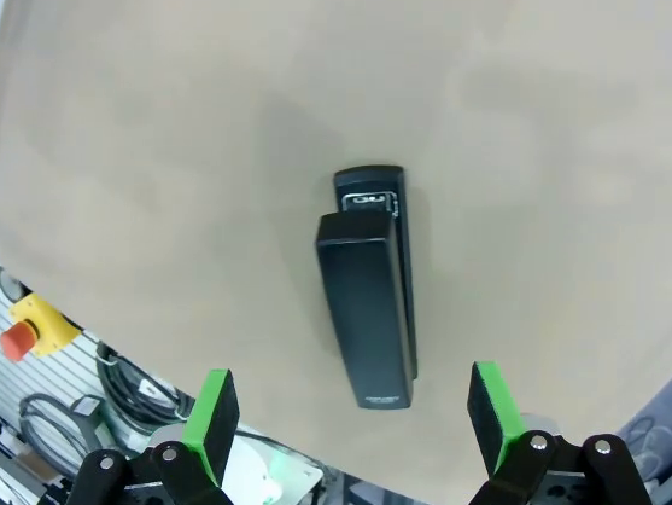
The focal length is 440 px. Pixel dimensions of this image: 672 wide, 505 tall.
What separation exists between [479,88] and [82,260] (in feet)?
0.845

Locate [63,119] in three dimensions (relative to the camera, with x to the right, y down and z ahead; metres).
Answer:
(-0.165, -0.080, 0.221)

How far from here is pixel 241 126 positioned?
204 mm

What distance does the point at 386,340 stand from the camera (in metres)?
0.185

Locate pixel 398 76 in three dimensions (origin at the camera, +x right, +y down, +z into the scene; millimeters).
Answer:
(27, -77, 181)

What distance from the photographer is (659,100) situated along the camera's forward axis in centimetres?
15.8

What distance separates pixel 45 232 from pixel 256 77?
7.45 inches

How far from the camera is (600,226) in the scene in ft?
0.620

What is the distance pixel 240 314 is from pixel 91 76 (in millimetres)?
163

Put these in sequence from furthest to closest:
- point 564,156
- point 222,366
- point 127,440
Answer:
point 127,440 > point 222,366 > point 564,156

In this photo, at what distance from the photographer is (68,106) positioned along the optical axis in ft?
0.712

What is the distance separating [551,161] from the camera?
0.182m

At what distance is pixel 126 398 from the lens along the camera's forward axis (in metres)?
0.472

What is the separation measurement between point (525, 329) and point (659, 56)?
157 millimetres

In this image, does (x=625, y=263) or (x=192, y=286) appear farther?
(x=192, y=286)

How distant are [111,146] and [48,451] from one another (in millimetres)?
729

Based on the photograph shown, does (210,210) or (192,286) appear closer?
(210,210)

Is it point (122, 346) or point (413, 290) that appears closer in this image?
point (413, 290)

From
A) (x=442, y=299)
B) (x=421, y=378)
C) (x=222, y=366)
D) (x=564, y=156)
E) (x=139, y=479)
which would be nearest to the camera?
(x=139, y=479)

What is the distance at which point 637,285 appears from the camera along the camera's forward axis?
0.196 meters

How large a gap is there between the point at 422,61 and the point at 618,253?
0.136m

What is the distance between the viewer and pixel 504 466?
0.083 m

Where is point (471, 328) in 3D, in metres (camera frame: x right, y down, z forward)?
(0.072, 0.040, 0.224)
